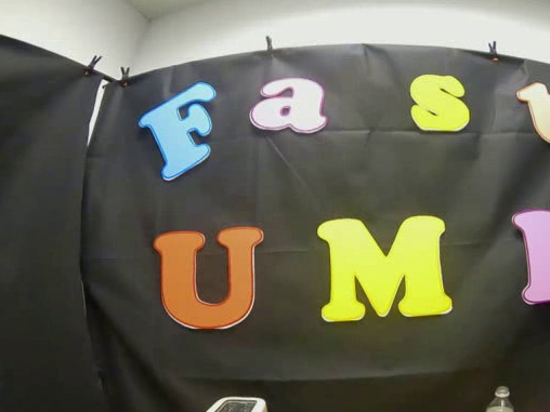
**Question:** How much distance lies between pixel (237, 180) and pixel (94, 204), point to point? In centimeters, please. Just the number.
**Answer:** 47.2

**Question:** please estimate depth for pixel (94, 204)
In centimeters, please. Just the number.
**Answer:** 98.9

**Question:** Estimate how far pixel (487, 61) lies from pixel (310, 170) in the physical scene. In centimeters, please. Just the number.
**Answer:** 77.6

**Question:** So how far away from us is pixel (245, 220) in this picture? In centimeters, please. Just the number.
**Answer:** 89.4

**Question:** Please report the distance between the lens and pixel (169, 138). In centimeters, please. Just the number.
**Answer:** 100.5

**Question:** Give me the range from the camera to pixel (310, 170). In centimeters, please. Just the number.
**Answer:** 90.3

